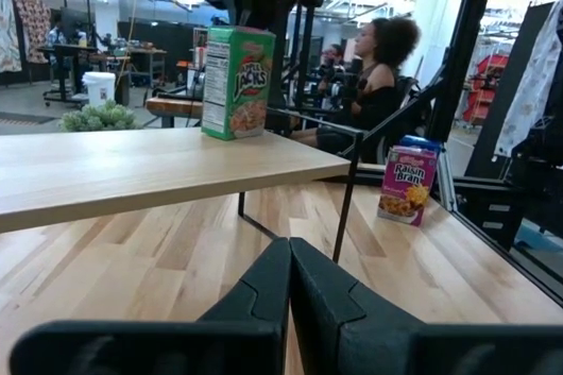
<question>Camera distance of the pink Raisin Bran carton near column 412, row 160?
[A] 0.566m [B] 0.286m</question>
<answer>[A]</answer>
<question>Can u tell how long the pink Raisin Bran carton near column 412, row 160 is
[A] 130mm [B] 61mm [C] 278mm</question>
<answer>[A]</answer>
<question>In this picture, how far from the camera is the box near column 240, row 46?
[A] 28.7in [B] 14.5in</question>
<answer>[B]</answer>
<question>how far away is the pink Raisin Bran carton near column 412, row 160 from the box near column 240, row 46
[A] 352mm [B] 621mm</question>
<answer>[A]</answer>
